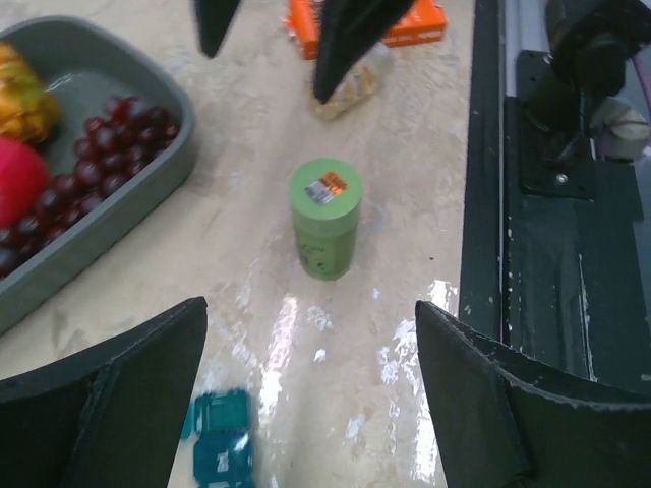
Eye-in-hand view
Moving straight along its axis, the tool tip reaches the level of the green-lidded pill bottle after 12.1cm.
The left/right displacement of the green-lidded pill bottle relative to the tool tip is 0.6cm to the right.
